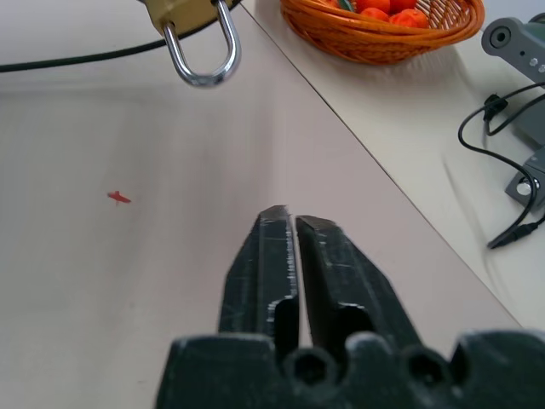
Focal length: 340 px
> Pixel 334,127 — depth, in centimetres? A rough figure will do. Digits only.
33
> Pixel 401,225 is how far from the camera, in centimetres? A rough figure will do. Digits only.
28
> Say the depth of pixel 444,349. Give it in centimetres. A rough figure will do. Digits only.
23
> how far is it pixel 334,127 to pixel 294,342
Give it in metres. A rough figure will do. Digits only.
0.29
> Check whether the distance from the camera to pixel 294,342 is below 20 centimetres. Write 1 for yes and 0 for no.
1
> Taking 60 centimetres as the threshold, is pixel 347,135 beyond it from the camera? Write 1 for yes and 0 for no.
0
